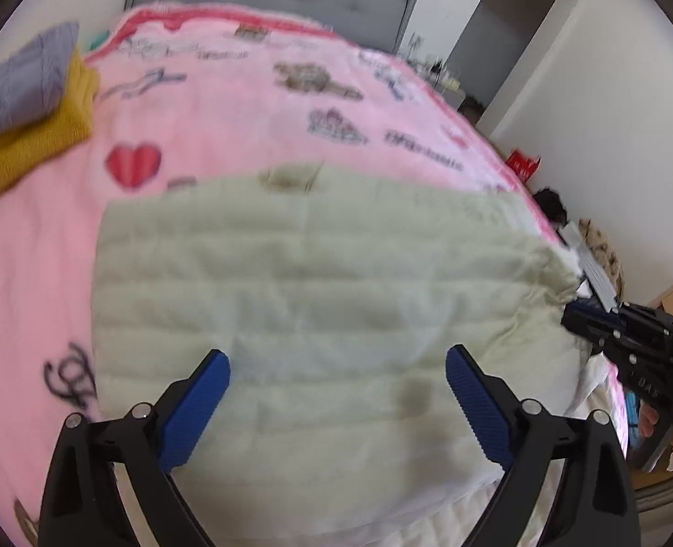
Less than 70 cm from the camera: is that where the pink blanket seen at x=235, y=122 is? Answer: Yes
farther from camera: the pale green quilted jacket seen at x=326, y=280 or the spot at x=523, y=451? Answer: pale green quilted jacket seen at x=326, y=280
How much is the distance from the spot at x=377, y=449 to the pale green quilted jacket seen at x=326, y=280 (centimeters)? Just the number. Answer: 8.1
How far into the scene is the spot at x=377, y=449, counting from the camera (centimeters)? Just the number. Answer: 10.1
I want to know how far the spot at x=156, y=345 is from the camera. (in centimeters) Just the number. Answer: 9.9
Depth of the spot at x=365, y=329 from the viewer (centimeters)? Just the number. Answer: 12.5
